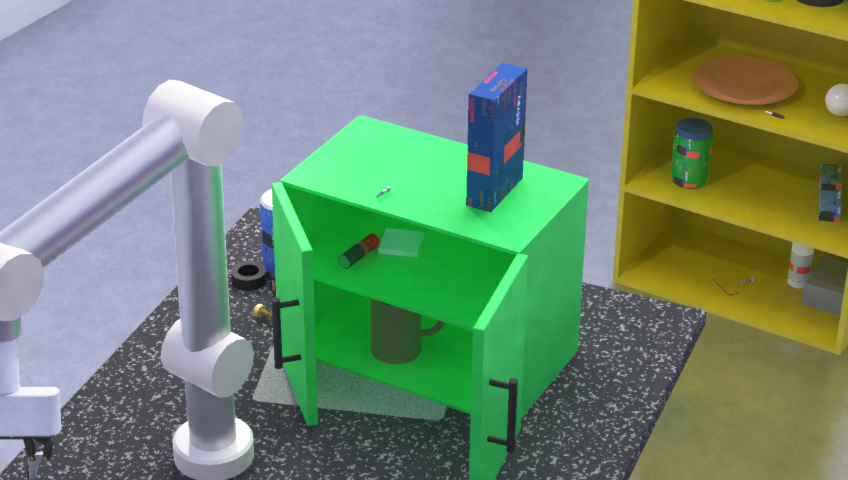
From the camera's point of view, is the tile seen at 401,242 or the spot at 560,18 farther away? -> spot at 560,18
What's the camera-distance offset of the spot at 598,273 beyond the battery seen at 359,250? Report lengths in feet. -> 6.4
I want to know how far the box seen at 496,136 is from the camera. Report lengths in feet. -> 7.8
Camera-to-spot at 784,450 range? Report lengths in feet. -> 13.0
